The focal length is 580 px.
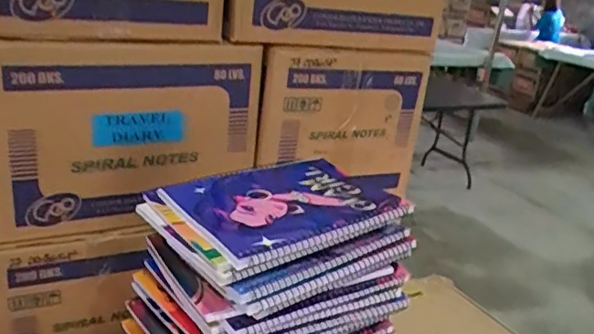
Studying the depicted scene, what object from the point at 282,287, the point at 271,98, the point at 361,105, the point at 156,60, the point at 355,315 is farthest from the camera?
the point at 361,105

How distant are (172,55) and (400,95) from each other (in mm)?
488

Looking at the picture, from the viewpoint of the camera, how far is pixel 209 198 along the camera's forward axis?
0.562 meters

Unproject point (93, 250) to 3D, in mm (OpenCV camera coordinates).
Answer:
(-333, 137, 941)

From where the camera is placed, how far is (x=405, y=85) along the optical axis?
1169mm

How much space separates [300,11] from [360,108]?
0.231m

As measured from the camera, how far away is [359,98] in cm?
112.1

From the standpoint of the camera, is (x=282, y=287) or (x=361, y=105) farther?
(x=361, y=105)

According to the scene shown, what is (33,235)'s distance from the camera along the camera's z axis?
892 millimetres

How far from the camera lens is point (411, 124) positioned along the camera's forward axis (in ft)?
3.993

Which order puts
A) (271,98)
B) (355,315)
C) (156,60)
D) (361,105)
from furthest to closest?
1. (361,105)
2. (271,98)
3. (156,60)
4. (355,315)

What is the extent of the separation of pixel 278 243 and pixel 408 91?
0.774 meters

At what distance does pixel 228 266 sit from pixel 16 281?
0.619m

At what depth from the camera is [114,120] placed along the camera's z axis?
0.904 metres

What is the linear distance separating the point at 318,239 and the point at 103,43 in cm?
52.4

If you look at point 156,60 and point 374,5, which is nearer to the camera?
point 156,60

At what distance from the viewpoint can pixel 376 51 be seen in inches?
44.43

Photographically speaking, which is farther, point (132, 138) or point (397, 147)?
point (397, 147)

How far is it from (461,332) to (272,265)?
0.655 m

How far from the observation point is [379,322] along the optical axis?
0.568m

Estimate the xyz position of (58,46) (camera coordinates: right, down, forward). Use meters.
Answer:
(-0.339, -0.171, 0.818)

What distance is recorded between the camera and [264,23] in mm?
984

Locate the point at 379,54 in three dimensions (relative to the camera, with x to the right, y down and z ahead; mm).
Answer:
(163, -222, 1133)
